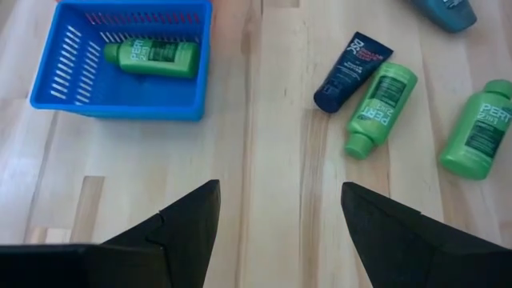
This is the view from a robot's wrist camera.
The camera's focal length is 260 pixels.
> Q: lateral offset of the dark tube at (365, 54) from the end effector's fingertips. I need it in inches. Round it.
4 in right
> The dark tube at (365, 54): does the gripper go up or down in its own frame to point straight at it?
Up
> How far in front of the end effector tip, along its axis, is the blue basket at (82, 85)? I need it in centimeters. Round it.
18 cm
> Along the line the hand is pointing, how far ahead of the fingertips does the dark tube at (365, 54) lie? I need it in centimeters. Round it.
19 cm
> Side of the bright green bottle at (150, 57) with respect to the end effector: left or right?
Left
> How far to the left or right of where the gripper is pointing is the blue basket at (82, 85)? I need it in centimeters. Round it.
20 cm left
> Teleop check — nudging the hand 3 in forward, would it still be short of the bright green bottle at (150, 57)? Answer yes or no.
Yes
